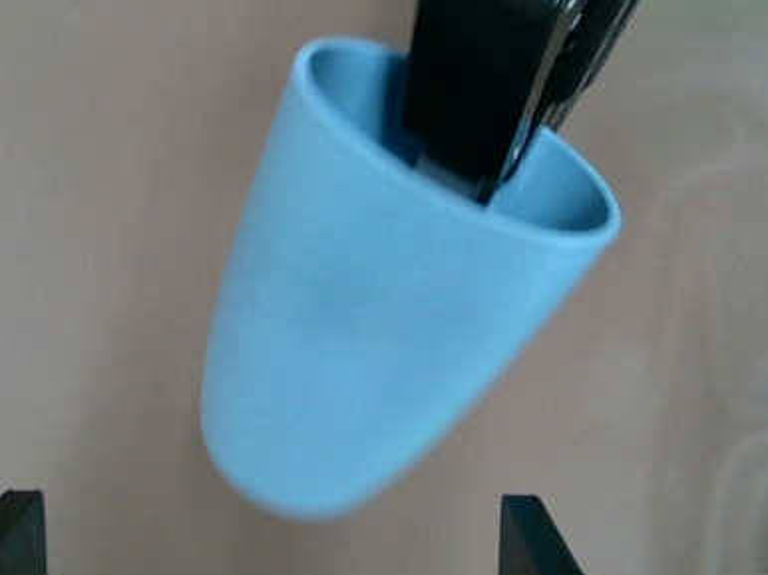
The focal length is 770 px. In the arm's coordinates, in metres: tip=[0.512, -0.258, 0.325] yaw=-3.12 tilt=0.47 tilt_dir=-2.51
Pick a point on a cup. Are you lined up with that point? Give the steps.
Cup: pixel (369, 327)
Where the gripper would land: (102, 411)
Offset right in the image ≈ 0.049 m
Offset up in the image ≈ 0.039 m
Image right, in the arm's axes = (cos(yaw), sin(yaw)) = (cos(-3.12), sin(-3.12)) = (-1.000, -0.022)
Image up, in the arm's axes = (-sin(yaw), cos(yaw)) = (0.022, -1.000)
Move = offset right * image right + offset up * image up = 0.049 * (-1.000, -0.022) + 0.039 * (0.022, -1.000) = (-0.048, -0.040) m
Goal = tip + move = (0.512, -0.258) + (-0.048, -0.040) = (0.464, -0.298) m
Distance to move = sqrt((-0.048)^2 + (-0.040)^2) = 0.062 m
Lined up (within 0.02 m)? 0.062 >= 0.02, so no
